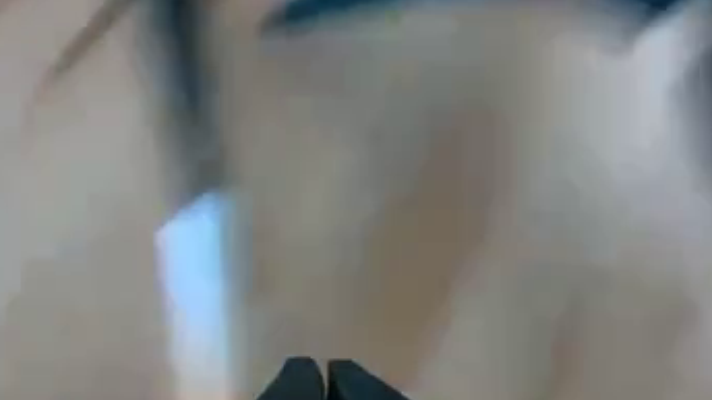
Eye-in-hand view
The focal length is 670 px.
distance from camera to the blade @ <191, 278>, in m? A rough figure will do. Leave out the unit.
0.13

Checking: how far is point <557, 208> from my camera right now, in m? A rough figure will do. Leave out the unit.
0.20

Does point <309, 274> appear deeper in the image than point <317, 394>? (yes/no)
Yes

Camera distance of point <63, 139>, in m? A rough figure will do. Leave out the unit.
0.12

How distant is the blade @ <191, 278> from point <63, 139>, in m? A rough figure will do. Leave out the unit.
0.04

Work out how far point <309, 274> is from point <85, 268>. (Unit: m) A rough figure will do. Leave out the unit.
0.05

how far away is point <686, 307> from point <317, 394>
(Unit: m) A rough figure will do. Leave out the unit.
0.16

